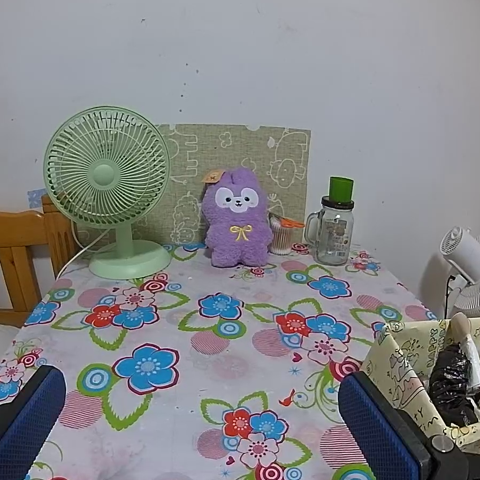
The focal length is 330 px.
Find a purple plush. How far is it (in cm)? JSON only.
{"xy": [233, 203], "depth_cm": 66.3}
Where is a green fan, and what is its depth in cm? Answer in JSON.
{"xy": [105, 157], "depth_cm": 48.6}
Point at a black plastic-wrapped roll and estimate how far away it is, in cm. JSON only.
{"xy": [447, 382], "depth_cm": 23.9}
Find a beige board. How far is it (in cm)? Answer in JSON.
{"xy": [275, 152], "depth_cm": 71.2}
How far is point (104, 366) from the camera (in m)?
0.398
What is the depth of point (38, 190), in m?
0.719
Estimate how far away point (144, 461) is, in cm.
27.6
